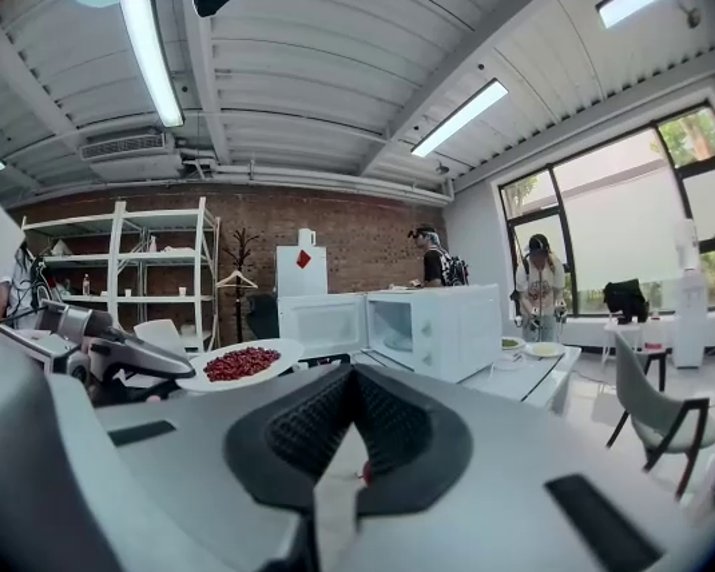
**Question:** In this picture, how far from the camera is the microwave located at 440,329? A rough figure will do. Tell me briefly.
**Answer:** Roughly 0.4 m from the viewpoint.

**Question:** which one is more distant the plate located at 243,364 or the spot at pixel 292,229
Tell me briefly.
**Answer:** I think the spot at pixel 292,229.

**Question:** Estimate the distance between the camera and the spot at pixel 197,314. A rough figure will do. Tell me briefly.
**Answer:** That's 1.5 m.

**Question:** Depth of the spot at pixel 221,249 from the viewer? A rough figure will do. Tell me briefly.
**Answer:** Roughly 2.1 m from the viewpoint.

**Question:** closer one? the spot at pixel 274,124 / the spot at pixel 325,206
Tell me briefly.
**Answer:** Looks like the spot at pixel 274,124.

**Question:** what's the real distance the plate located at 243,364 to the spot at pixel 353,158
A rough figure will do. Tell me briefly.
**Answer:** approx 2.9 m

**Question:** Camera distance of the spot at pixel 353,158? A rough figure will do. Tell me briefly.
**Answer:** 2.4 m, roughly.

